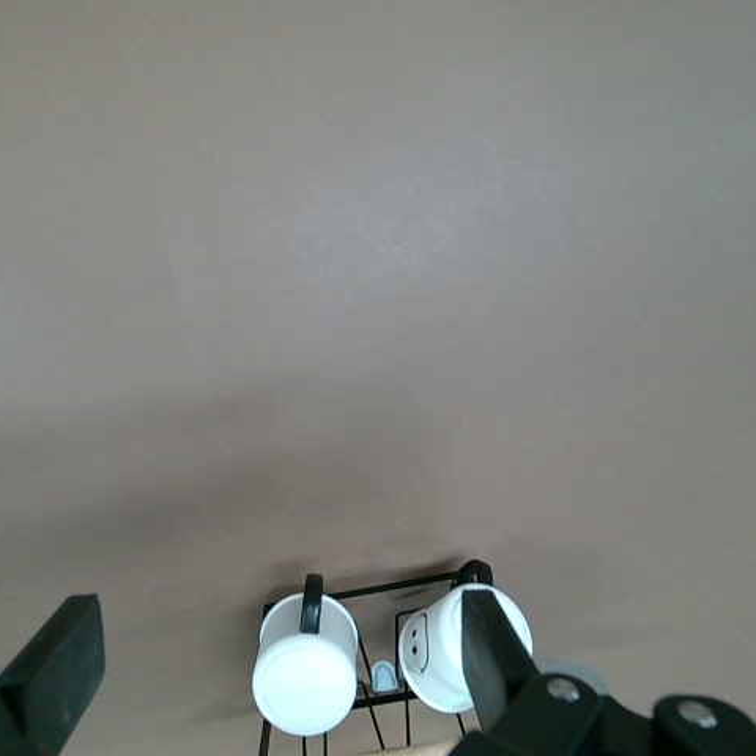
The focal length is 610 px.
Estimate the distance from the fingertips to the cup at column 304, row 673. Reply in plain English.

Straight-line range from the fingertips to the cup at column 304, row 673: 386 mm.

